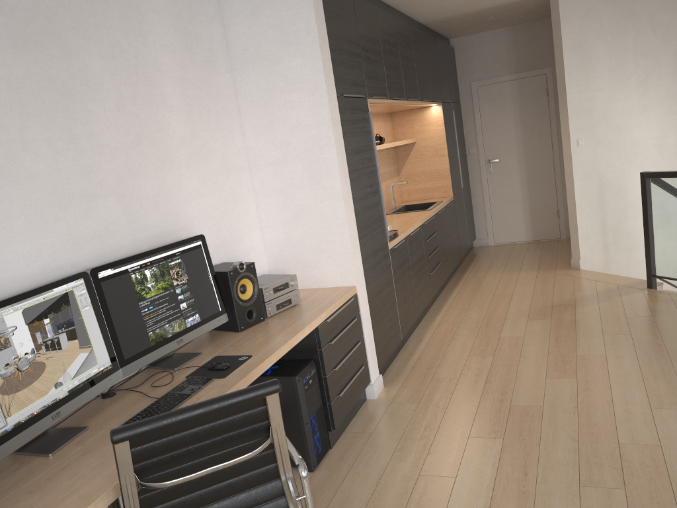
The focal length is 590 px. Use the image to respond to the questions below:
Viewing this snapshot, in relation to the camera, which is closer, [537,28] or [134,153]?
[134,153]

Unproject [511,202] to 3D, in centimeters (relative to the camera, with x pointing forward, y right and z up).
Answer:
(762, 225, 67)

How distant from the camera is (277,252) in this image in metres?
3.77

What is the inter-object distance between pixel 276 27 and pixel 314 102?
48cm

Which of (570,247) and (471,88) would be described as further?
(471,88)

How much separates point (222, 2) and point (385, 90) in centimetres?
146

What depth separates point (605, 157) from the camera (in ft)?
19.5

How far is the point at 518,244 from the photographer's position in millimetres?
7613

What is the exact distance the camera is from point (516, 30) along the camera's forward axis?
23.4 feet

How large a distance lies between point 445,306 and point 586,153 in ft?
7.01

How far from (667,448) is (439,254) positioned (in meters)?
3.22

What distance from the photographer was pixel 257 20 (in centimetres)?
346

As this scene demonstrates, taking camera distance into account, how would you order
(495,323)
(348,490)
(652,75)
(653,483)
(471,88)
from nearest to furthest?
(653,483) < (348,490) < (495,323) < (652,75) < (471,88)

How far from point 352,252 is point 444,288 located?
107 inches

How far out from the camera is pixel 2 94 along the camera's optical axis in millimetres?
2131

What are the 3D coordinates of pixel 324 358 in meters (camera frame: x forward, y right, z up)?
(3.11, -0.07, -0.56)

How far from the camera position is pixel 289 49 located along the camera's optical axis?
3435mm

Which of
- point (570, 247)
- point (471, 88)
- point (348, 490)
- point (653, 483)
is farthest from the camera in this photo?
point (471, 88)

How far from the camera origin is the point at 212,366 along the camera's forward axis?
2517mm

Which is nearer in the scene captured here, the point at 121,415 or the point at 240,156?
the point at 121,415

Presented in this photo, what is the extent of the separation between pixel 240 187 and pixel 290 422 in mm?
1449

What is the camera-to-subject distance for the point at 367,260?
385 cm

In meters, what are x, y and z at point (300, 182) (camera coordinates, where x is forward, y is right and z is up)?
(3.60, -0.23, 0.44)
